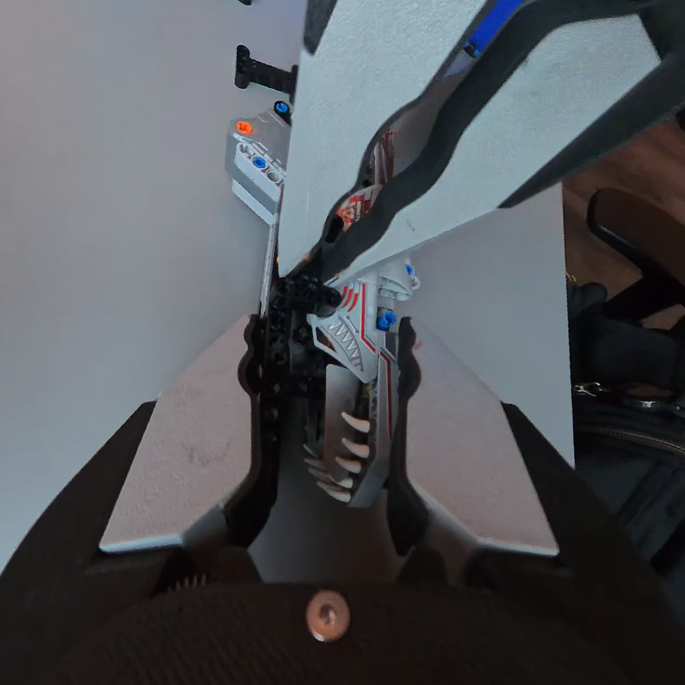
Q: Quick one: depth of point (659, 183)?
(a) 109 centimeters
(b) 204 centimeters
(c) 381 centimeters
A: (b) 204 centimeters
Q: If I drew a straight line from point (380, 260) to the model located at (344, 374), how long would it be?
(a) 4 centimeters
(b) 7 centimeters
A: (a) 4 centimeters
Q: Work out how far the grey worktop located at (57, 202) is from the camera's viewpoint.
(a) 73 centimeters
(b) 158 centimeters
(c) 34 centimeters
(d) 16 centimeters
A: (d) 16 centimeters
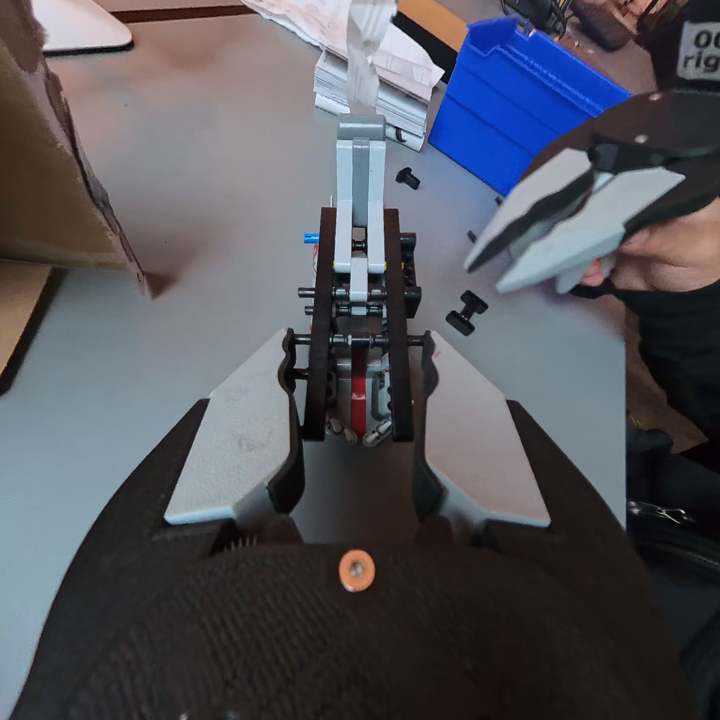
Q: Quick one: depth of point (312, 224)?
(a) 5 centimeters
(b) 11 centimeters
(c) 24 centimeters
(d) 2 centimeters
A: (c) 24 centimeters
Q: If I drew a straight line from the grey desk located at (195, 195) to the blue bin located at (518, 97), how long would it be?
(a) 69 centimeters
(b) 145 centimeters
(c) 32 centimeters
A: (c) 32 centimeters
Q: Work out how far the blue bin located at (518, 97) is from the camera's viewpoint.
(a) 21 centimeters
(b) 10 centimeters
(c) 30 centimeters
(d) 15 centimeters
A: (c) 30 centimeters
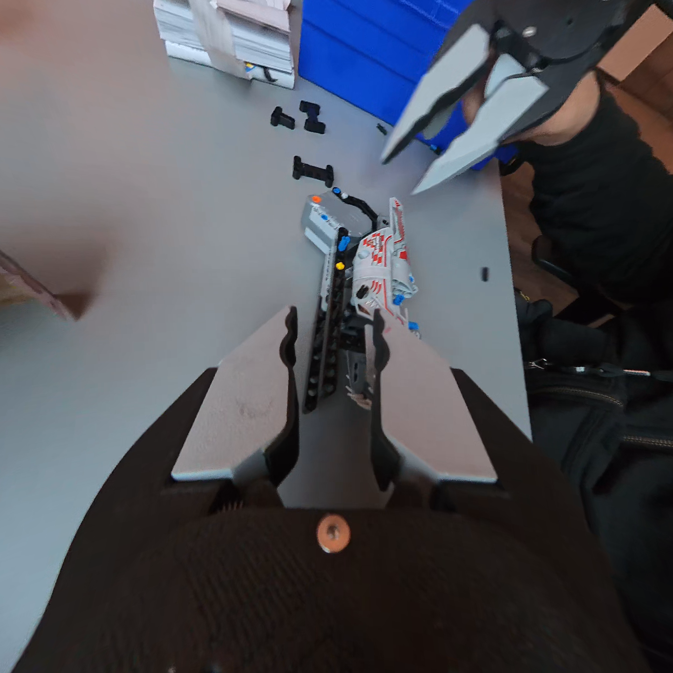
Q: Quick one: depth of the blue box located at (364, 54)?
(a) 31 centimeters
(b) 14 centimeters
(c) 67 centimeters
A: (a) 31 centimeters
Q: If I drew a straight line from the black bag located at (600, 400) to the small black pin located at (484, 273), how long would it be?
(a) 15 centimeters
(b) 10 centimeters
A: (a) 15 centimeters
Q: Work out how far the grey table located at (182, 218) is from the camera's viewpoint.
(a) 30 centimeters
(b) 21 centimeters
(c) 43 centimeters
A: (b) 21 centimeters
